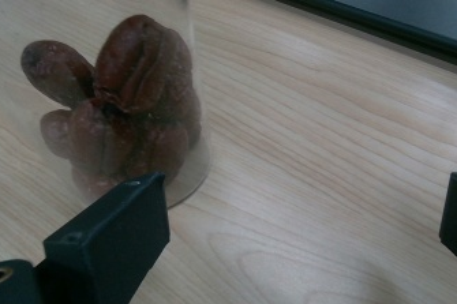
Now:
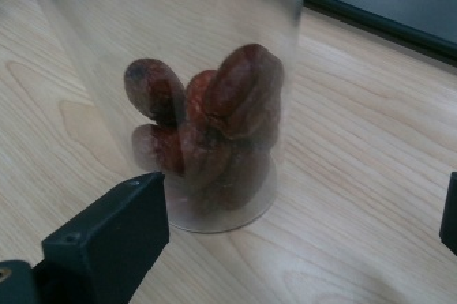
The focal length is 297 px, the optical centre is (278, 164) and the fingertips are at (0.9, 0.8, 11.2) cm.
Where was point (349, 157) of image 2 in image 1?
[279, 126]
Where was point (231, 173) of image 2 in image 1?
[145, 149]
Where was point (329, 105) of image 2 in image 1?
[262, 80]
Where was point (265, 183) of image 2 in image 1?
[189, 152]
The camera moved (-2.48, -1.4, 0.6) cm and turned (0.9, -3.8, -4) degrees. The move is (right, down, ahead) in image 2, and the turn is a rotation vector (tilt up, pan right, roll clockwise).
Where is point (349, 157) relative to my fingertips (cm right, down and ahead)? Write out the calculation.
Same point in image 1: (279, 126)
Lens distortion: small
Without the rotation = (279, 126) rotated by (-0.9, 3.8, 4) degrees = (301, 131)
Shift in x = 301 − 349 = -48 px
Pixels from centre = 301 − 278 = 23 px
Depth = (focal length × move right − pixels from centre × move ahead) ÷ shift = (297 × (-2.48) − 23 × 0.6) ÷ (-48) = (-736.56 − 13.8) ÷ (-48) = -750.36 ÷ (-48) = 15.6 cm
Right of the camera = (x − centre x) × depth ÷ focal length = (349 − 278) × 15.6 ÷ 297 = 3.7 cm
Down from the camera = (y − centre y) × depth ÷ focal length = (157 − 164) × 15.6 ÷ 297 = -0.4 cm
From the fingertips = (right, down, depth) − fingertips = (3.7, -0.4, 15.6) − (0.9, 0.8, 11.2) = (2.8, -1.2, 4.4) cm
If I closed now, would that point be between the fingertips? no
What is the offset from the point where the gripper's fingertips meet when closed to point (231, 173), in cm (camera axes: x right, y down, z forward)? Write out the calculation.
Same point in image 1: (145, 149)
Lens distortion: small
Without the rotation = (145, 149) rotated by (-0.9, 3.8, 4) degrees = (169, 146)
Shift in x = 169 − 231 = -62 px
Pixels from centre = 169 − 278 = -109 px
Depth = (focal length × move right − pixels from centre × move ahead) ÷ shift = (297 × (-2.48) − (-109) × 0.6) ÷ (-62) = (-736.56 − (-65.4)) ÷ (-62) = -671.16 ÷ (-62) = 10.8 cm
Right of the camera = (x − centre x) × depth ÷ focal length = (231 − 278) × 10.8 ÷ 297 = -1.7 cm
Down from the camera = (y − centre y) × depth ÷ focal length = (173 − 164) × 10.8 ÷ 297 = 0.3 cm
From the fingertips = (right, down, depth) − fingertips = (-1.7, 0.3, 10.8) − (0.9, 0.8, 11.2) = (-2.6, -0.5, -0.4) cm
If I closed now, would that point be between the fingertips? maybe
